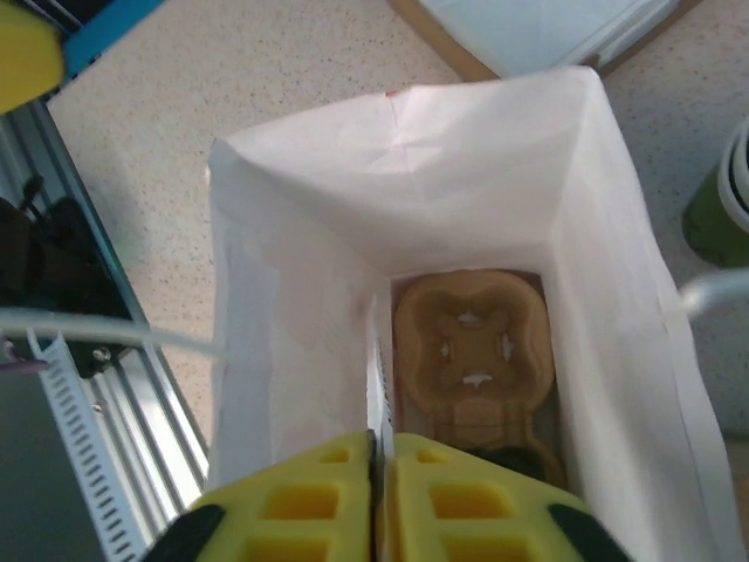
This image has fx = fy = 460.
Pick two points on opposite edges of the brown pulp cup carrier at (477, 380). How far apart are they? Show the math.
Real size ≈ 10.2 cm
Edge pixels: (405, 387), (553, 374)
Size in the image = √((553 − 405)² + (387 − 374)²) = 149 px
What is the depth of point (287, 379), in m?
0.189
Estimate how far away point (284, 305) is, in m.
0.189
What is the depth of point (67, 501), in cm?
43.7
